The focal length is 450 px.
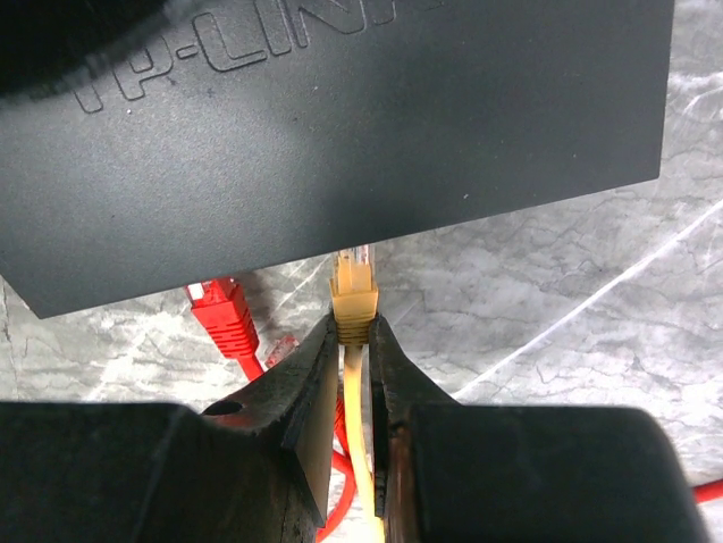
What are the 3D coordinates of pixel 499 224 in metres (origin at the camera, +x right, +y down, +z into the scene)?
(0.041, -0.014, 0.130)

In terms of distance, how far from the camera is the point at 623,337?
0.152m

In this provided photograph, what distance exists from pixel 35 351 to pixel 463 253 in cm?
15.6

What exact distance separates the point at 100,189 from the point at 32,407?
78mm

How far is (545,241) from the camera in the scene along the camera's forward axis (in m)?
0.133

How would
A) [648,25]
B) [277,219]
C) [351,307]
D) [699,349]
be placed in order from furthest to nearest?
[699,349]
[351,307]
[277,219]
[648,25]

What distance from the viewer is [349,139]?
0.303ft

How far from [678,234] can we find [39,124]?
0.166 meters

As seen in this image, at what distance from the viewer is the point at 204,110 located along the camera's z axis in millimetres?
90

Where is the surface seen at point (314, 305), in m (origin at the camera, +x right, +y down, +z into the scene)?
(-0.015, 0.011, 0.148)

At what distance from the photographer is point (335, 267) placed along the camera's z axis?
0.130 metres

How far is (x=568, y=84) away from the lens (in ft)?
0.281

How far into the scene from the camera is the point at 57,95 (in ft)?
0.293

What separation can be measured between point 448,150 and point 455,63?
0.67 inches

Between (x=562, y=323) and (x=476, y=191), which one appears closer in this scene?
(x=476, y=191)

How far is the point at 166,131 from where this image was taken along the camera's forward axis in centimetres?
9.2

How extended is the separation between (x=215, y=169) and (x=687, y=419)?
0.646 feet

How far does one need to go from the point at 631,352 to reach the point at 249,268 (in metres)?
0.135

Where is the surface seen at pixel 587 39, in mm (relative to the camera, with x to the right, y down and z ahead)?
(42, -43, 82)

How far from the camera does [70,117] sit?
0.299 feet

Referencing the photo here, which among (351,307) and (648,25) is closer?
(648,25)

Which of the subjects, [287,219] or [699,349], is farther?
[699,349]

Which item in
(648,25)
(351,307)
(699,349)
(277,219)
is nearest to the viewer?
(648,25)
